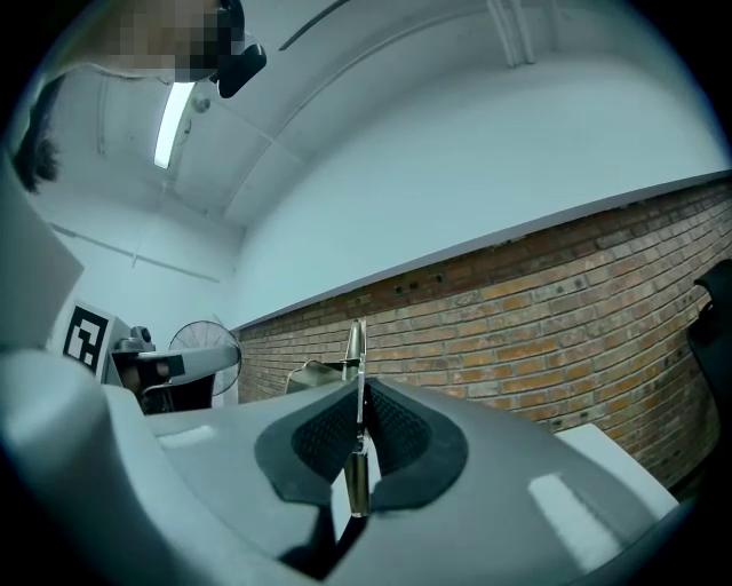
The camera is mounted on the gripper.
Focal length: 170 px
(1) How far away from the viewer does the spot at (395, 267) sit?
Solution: About 0.73 metres
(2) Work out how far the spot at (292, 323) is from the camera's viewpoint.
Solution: About 1.33 metres
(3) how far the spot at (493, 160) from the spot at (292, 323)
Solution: About 1.62 metres
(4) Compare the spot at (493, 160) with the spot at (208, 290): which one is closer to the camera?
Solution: The spot at (493, 160)
